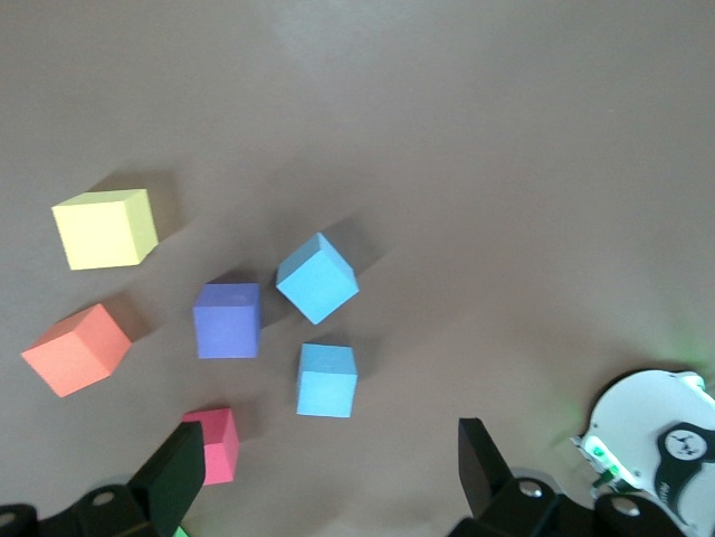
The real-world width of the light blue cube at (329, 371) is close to 6.5 cm.
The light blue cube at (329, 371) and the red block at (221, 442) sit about 15.0 cm from each other.
